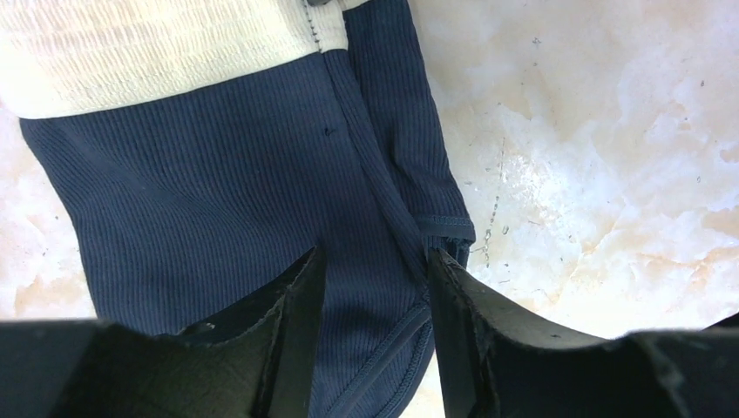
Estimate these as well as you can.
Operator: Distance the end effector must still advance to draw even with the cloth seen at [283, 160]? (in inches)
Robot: approx. 1 inch
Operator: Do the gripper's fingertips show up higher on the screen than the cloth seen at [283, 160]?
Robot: no
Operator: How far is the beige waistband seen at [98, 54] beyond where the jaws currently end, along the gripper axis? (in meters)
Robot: approx. 0.03 meters
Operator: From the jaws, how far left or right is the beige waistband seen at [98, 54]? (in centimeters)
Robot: left 9 centimeters
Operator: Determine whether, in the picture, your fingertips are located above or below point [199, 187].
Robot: below
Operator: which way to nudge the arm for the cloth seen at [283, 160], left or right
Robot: left
